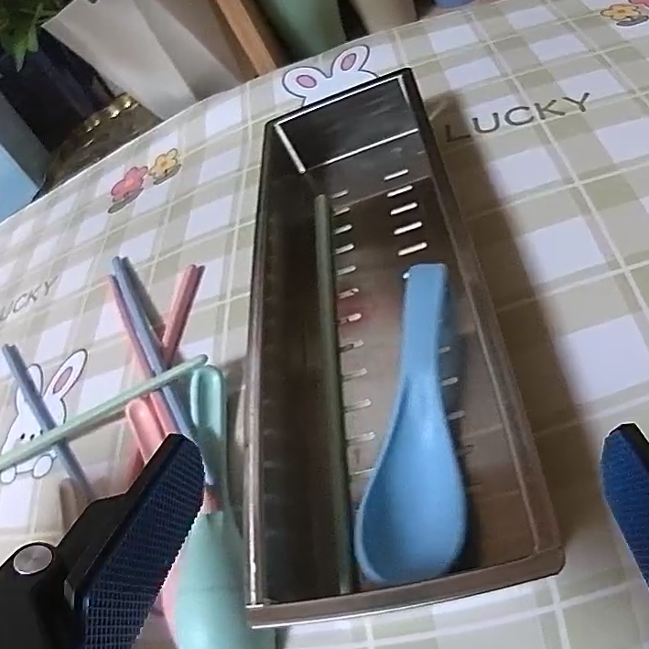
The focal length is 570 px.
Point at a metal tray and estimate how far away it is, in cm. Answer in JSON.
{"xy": [358, 200], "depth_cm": 32.2}
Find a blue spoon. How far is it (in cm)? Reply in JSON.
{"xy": [414, 507], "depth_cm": 18.3}
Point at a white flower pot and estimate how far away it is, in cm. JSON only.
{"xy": [159, 48], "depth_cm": 43.7}
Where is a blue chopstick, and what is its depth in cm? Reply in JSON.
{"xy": [12, 353], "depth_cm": 34.7}
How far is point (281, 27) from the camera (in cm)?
46.3
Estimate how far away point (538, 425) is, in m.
0.202
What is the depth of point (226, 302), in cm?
30.5
